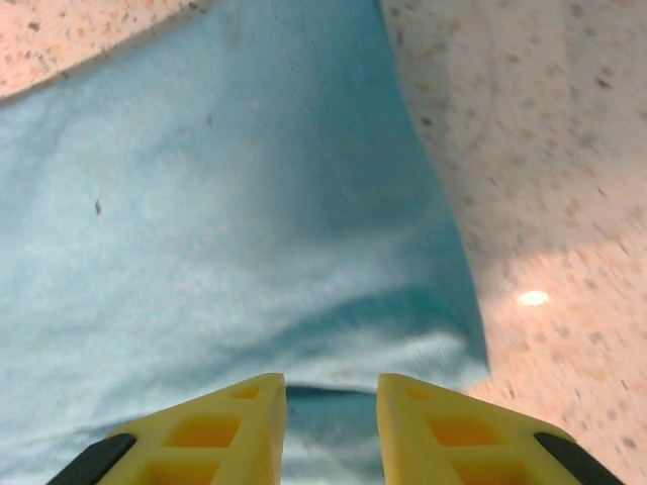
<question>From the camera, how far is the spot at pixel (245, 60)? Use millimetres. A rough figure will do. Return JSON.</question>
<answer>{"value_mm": 100}</answer>
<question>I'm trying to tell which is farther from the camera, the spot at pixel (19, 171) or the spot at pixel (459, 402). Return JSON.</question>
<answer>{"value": "spot at pixel (19, 171)"}</answer>
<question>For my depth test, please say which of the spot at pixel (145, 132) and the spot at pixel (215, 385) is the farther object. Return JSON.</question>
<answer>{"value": "spot at pixel (215, 385)"}</answer>
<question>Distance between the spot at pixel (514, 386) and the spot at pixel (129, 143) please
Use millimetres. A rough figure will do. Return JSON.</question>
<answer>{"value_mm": 139}</answer>
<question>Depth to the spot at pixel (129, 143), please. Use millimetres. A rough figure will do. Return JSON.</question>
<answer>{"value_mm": 113}</answer>
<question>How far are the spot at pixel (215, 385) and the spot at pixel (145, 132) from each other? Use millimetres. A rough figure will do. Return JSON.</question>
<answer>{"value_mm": 89}</answer>
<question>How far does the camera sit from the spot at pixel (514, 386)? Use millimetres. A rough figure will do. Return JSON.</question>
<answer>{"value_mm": 126}</answer>
